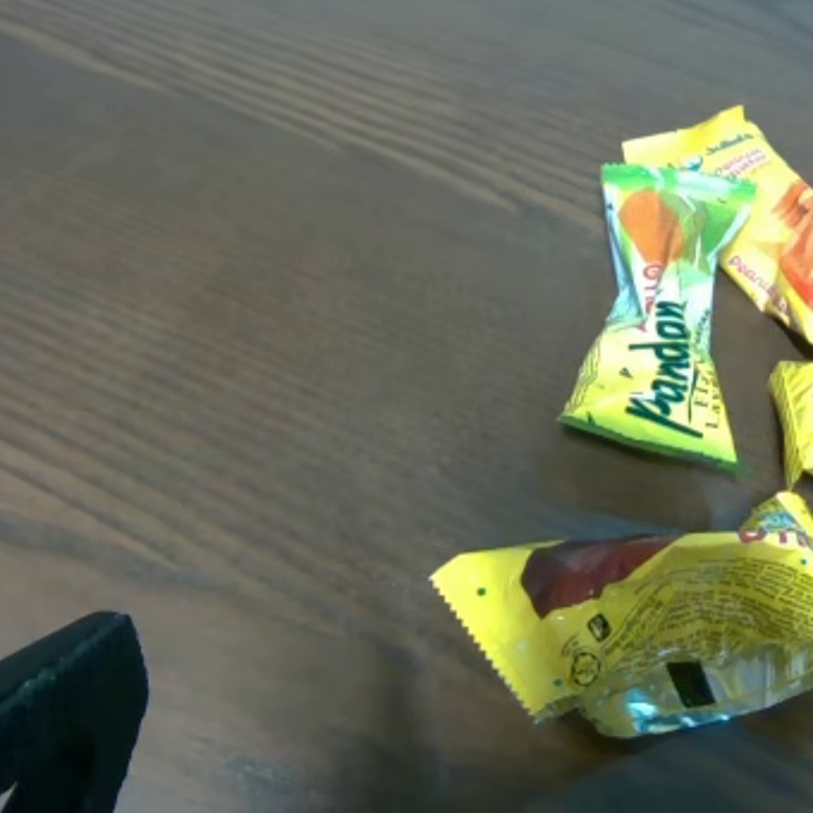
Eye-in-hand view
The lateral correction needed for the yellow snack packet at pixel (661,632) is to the right.
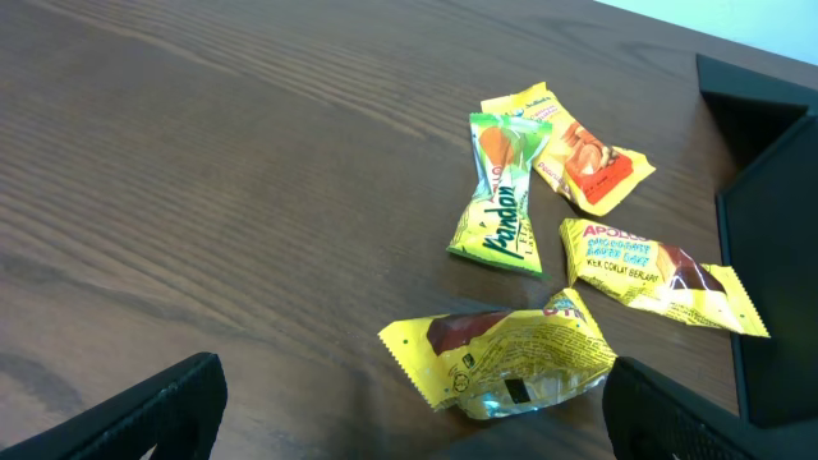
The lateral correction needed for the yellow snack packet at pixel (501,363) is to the right.
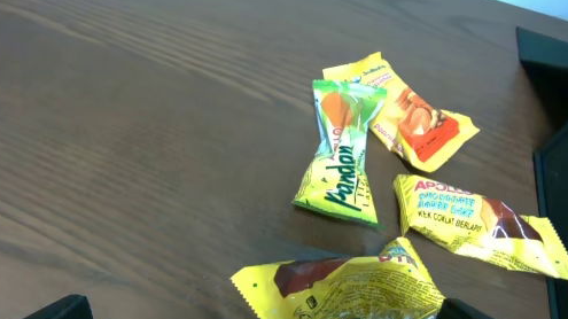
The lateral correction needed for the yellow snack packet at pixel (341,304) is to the right.
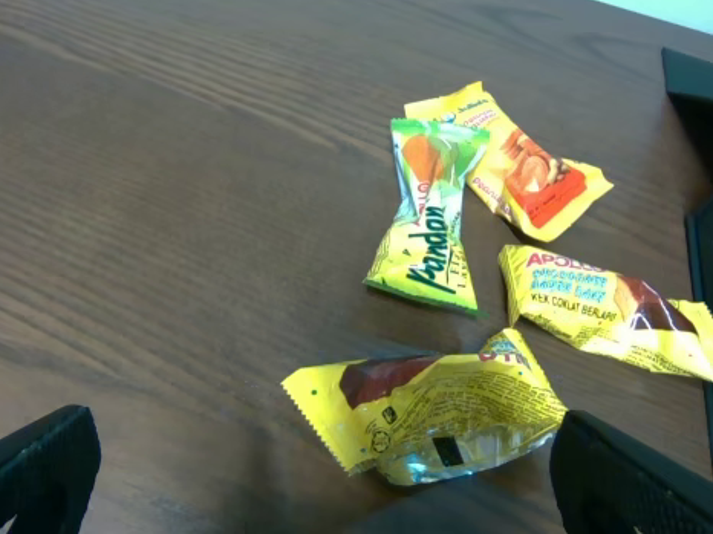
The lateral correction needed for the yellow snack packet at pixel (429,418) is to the right.
